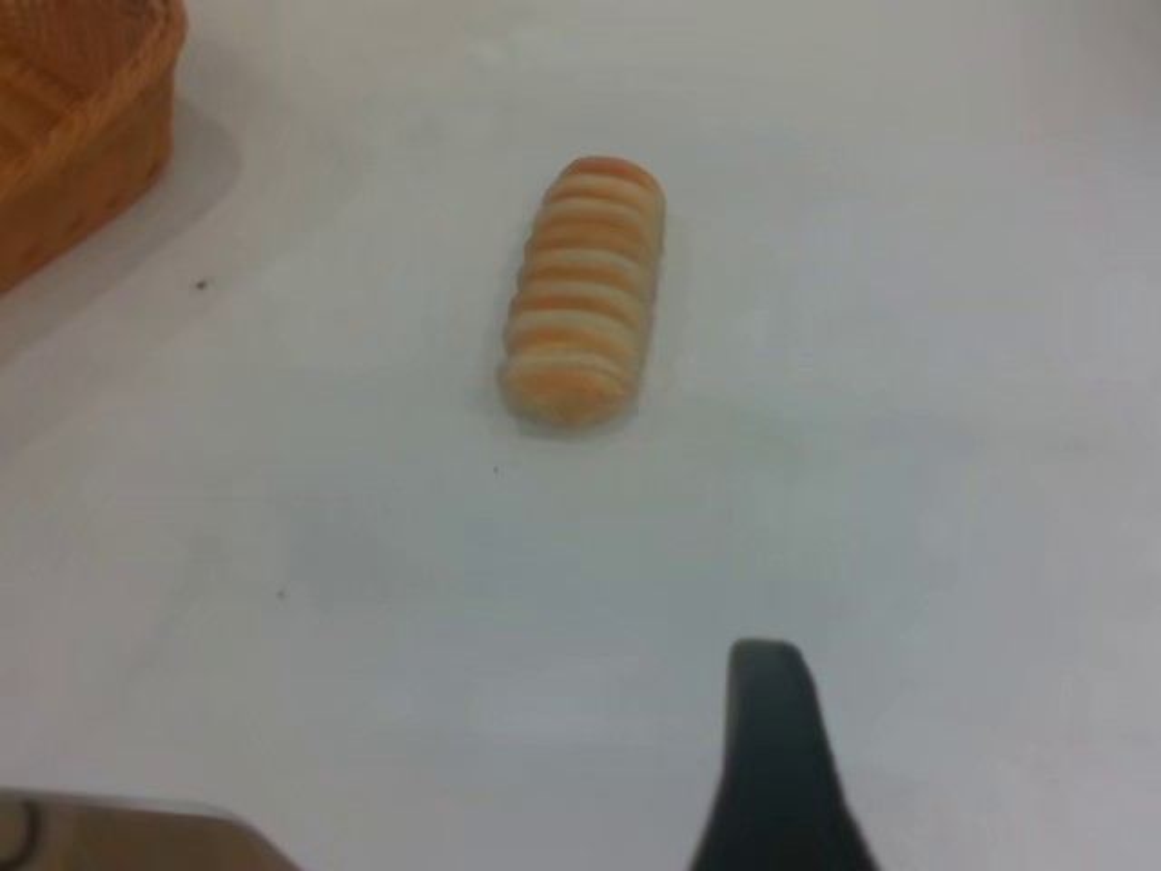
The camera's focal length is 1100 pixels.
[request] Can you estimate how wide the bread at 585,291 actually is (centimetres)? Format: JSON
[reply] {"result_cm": 6.4}
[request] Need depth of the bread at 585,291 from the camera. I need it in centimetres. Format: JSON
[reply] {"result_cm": 49.2}
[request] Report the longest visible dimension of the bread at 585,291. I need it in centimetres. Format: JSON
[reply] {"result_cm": 13.5}
